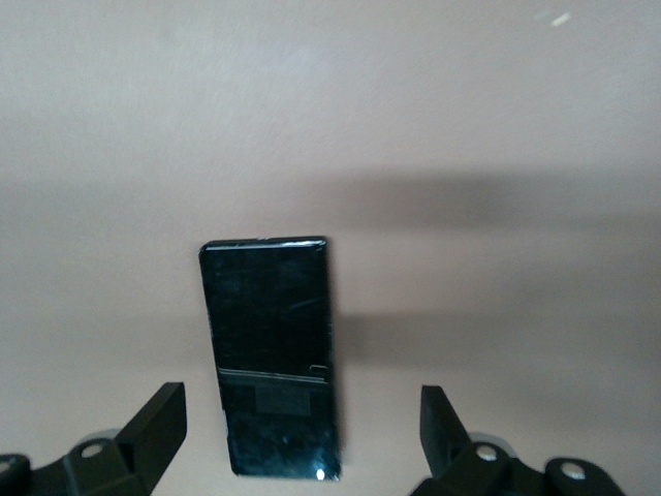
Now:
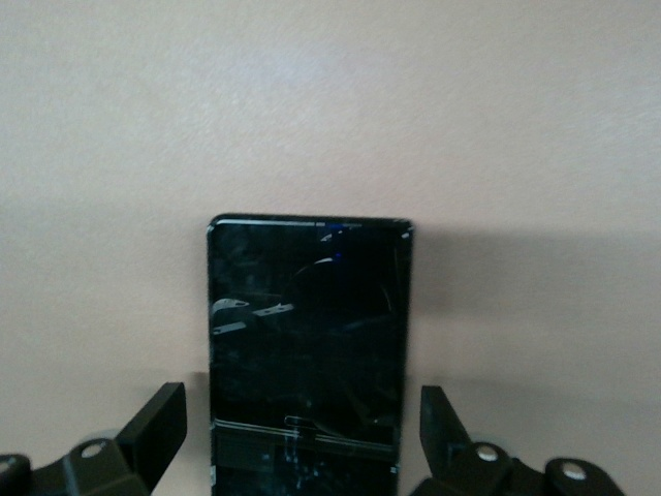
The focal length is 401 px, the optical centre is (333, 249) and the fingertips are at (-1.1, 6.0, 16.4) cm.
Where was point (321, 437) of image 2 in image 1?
[297, 378]
